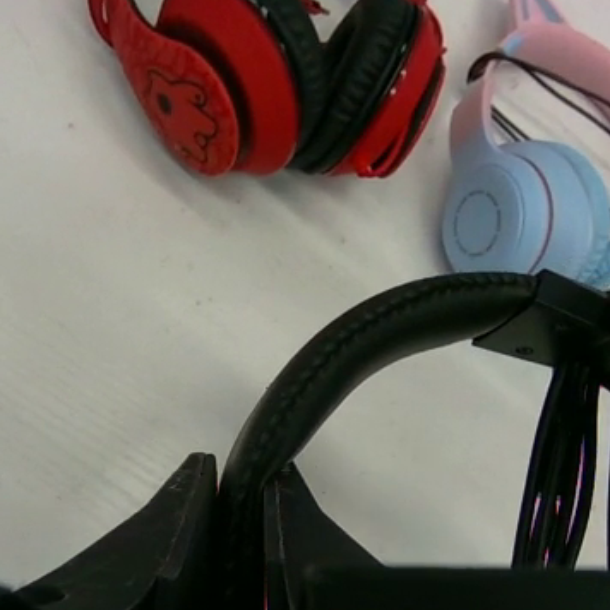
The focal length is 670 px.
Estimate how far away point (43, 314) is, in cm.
29.5
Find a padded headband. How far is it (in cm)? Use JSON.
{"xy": [556, 47], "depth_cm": 40.5}
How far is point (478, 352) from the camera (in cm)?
37.9
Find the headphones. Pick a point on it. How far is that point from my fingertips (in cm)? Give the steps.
Where the fingertips would meet: at (238, 471), depth ~ 14.9 cm
Headphones: at (235, 79), depth ~ 26.4 cm
Forward = object depth - fingertip depth = 26.4 - 14.9 = 11.5 cm
Right of the fingertips ~ -0.6 cm
Down from the fingertips ~ -14.2 cm
Distance = sqrt(forward**2 + right**2 + down**2) = sqrt(11.5**2 + (-0.6)**2 + (-14.2)**2) = 18.3 cm
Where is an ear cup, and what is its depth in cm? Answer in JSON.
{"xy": [365, 53], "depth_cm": 28.0}
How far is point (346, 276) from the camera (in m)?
0.35
